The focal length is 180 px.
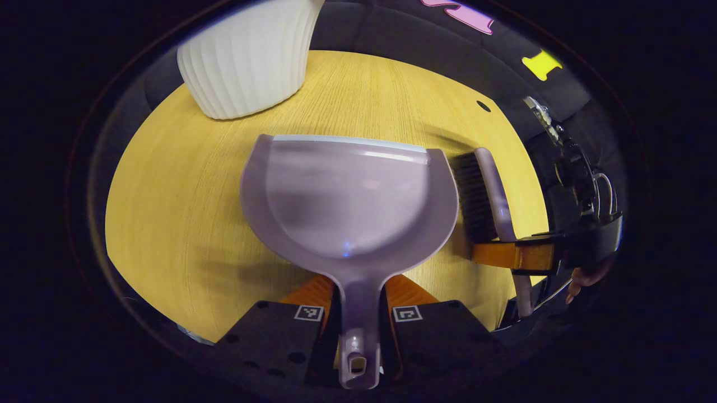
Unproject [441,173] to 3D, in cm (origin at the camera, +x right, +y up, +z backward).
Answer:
(8.0, 3.4, -15.8)

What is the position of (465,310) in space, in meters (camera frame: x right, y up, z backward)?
(0.054, -0.060, -0.063)

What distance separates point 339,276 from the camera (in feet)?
0.370

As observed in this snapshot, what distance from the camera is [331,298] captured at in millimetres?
93

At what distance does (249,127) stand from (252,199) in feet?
0.362

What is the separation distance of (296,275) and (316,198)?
0.243ft

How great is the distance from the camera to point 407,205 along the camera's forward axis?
0.157 metres

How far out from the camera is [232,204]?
13.3cm

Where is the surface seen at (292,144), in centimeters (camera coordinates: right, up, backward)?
(-6.1, 6.5, -15.1)

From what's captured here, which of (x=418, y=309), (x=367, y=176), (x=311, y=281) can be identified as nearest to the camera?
(x=418, y=309)

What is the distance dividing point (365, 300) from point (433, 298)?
0.043 meters

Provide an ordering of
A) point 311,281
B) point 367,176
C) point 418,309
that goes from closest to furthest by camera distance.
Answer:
point 418,309, point 311,281, point 367,176

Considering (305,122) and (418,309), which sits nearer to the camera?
(418,309)

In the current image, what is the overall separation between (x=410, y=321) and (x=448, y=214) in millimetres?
103

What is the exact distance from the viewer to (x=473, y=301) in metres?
0.139

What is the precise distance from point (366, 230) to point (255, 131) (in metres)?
0.167

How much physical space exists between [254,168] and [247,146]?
0.152 ft

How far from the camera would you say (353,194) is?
153 mm

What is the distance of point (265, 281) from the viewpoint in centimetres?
12.0

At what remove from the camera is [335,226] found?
0.144m

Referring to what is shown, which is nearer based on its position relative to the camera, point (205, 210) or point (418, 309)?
point (418, 309)

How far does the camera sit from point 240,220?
0.131 meters
